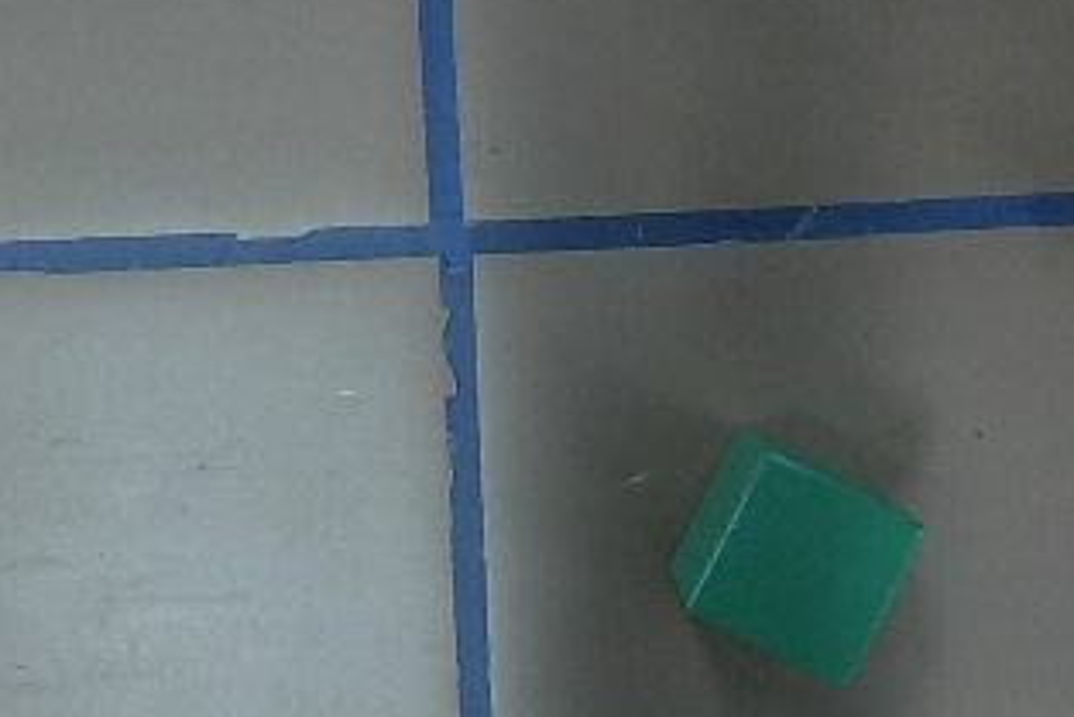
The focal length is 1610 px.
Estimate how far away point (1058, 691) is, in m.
0.497
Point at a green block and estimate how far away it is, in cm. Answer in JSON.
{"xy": [794, 564], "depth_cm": 44.3}
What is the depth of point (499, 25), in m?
0.469
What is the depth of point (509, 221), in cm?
47.8
